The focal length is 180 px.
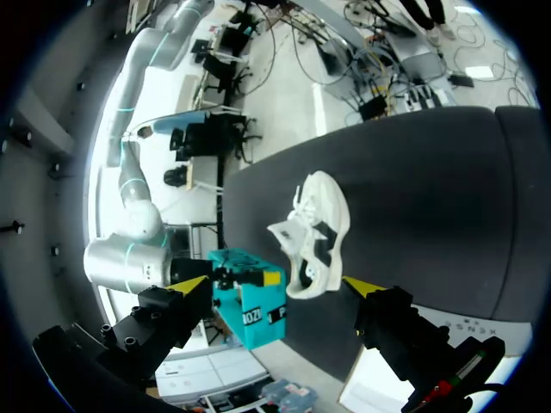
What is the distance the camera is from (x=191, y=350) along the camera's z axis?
228.2 centimetres

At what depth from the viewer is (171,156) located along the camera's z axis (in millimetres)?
2757

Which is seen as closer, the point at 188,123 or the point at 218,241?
the point at 188,123

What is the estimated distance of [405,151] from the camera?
0.866ft

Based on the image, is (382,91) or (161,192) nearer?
(382,91)

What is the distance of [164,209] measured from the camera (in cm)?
269.0

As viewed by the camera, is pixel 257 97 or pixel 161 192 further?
pixel 161 192

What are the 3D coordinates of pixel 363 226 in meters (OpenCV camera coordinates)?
(0.181, 0.031, 0.348)

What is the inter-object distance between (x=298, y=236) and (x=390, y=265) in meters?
0.196

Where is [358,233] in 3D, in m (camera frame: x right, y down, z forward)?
(0.174, 0.047, 0.359)

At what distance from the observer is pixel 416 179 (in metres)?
0.250

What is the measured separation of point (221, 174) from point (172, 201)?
1074 millimetres

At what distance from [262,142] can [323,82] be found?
138.9 cm

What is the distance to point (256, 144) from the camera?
2.306 m

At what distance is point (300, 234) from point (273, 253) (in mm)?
297

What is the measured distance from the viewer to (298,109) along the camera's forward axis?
5.328 ft

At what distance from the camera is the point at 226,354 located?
2.435 m

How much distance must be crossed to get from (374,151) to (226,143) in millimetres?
2190

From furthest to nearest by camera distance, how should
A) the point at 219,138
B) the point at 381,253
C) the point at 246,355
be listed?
the point at 246,355 → the point at 219,138 → the point at 381,253

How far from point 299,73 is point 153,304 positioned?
220.9 cm

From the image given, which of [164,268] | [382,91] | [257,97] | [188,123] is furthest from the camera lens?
[257,97]

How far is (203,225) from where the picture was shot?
3021mm

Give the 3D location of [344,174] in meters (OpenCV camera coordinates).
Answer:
(0.153, -0.085, 0.385)
